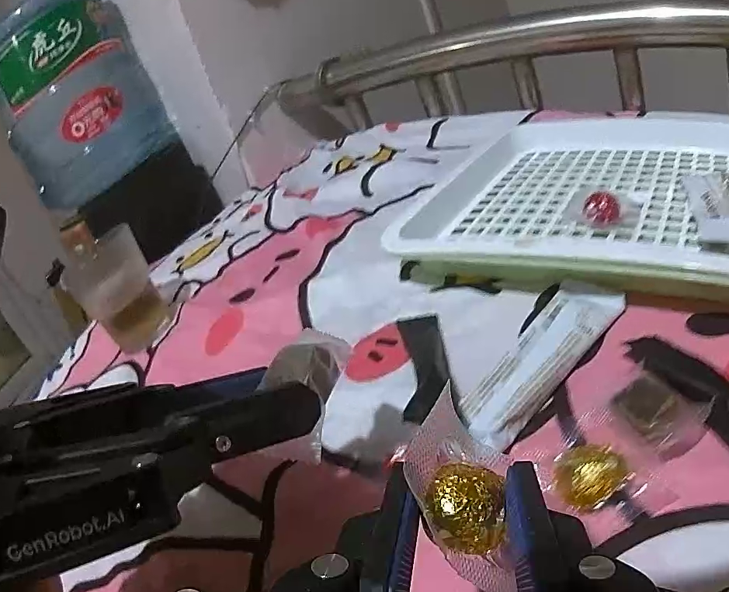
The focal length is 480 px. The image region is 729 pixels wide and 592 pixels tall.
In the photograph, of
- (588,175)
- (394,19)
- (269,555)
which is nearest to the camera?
(269,555)

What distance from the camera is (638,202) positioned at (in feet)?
0.98

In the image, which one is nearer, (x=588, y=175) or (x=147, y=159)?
(x=588, y=175)

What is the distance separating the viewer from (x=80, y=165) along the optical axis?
63.6 centimetres

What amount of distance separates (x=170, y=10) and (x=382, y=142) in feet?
1.37

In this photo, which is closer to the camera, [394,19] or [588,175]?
[588,175]

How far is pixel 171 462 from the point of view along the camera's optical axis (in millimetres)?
111

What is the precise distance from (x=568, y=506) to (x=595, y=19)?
1.728 ft

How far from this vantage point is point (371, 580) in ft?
0.23

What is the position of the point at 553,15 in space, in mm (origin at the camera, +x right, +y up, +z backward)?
(205, 347, -471)

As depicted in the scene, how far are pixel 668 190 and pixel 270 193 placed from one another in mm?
455

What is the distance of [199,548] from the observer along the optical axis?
0.701 feet

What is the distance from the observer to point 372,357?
0.946ft

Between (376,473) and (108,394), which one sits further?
(376,473)

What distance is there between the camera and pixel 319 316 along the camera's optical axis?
34.8 centimetres

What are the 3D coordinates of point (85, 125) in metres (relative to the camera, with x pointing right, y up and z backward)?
(-0.437, 0.268, -0.611)

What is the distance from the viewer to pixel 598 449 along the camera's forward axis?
0.16m

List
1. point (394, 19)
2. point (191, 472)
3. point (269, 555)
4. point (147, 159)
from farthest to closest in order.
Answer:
1. point (394, 19)
2. point (147, 159)
3. point (269, 555)
4. point (191, 472)

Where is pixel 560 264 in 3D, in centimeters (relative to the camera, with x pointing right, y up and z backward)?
(10.3, 1.8, -23.9)

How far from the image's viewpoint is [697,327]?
0.20 metres

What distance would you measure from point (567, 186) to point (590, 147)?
0.285ft

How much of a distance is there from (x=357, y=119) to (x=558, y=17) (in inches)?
14.11

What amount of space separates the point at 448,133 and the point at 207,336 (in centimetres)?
40.6
